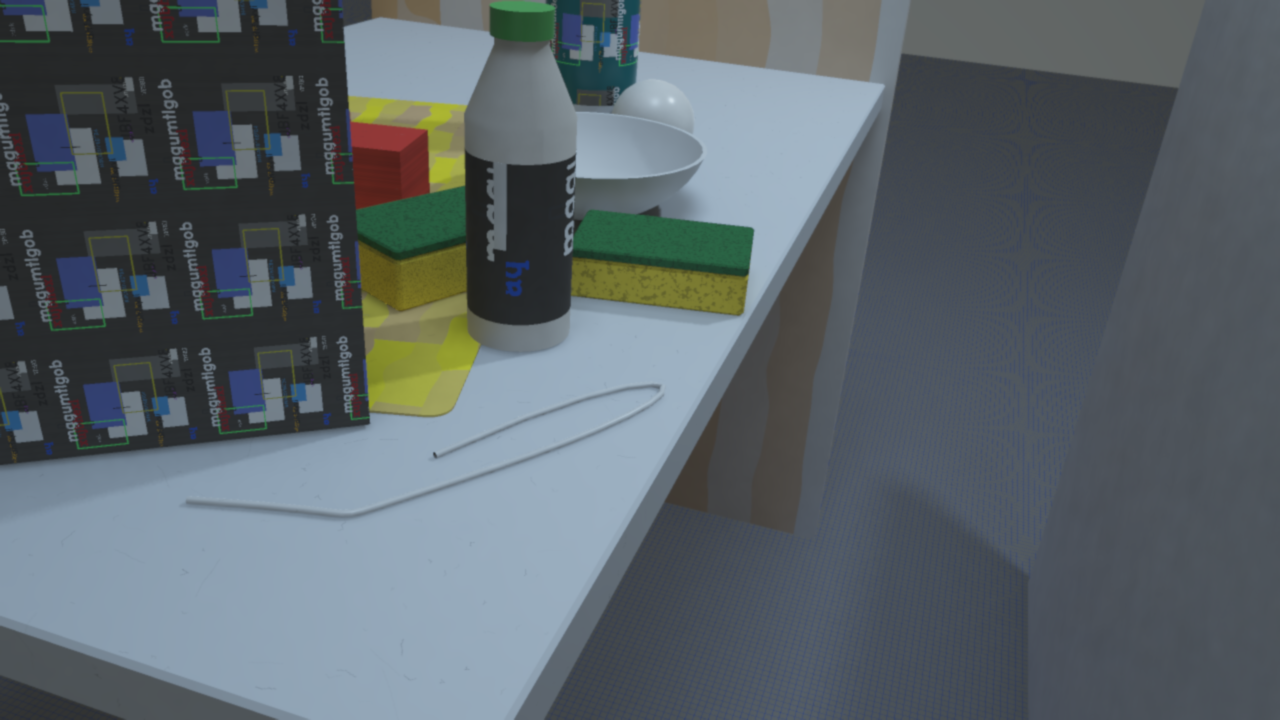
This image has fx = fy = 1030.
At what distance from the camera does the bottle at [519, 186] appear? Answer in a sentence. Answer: I'd estimate 487 mm.
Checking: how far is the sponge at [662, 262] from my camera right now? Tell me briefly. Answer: 577 mm.
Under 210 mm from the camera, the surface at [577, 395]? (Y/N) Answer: N
